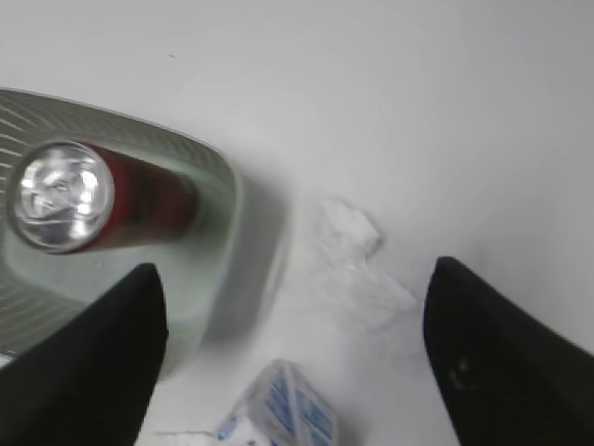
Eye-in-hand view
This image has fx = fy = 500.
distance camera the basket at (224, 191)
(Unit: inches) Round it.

Estimated at 14 inches.

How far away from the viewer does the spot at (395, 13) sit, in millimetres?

Looks like 352 millimetres.

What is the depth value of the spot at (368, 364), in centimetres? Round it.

Around 36 centimetres.

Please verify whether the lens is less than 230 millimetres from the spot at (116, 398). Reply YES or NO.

YES

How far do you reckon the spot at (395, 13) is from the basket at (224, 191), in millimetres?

It comes to 177 millimetres.

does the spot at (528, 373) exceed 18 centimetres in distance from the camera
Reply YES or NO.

NO

